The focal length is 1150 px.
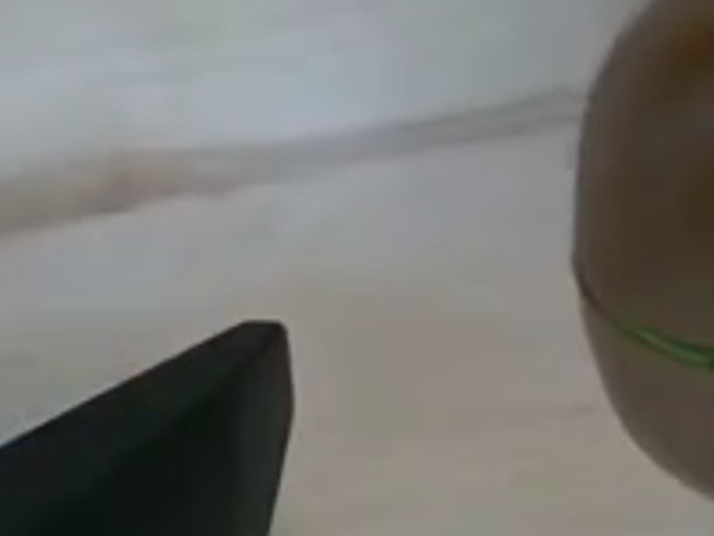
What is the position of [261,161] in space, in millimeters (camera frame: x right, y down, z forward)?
(-15, -18, 198)

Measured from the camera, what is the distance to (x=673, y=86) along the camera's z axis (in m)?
0.12

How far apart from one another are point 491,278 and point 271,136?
4.4 centimetres

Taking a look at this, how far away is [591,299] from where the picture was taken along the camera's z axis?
129 mm

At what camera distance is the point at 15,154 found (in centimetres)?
22.5

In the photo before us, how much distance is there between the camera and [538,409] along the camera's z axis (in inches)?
7.54

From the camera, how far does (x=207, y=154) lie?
0.20 m

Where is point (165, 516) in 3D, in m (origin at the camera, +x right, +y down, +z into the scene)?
(-0.013, 0.017, 0.087)

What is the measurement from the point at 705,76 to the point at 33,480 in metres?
0.07

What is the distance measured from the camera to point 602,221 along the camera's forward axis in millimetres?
126

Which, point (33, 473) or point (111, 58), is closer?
point (33, 473)

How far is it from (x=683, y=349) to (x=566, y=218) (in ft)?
0.18

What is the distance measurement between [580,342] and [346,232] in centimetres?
4.3

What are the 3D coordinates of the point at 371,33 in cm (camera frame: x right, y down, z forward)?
(0.3, -3.6, 17.7)

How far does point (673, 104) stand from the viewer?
118 millimetres

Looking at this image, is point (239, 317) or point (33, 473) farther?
point (239, 317)

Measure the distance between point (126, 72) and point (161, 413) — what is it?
125mm

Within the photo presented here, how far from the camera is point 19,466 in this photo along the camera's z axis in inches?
3.24

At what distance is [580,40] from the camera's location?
0.525 ft

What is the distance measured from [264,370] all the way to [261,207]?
0.10 meters
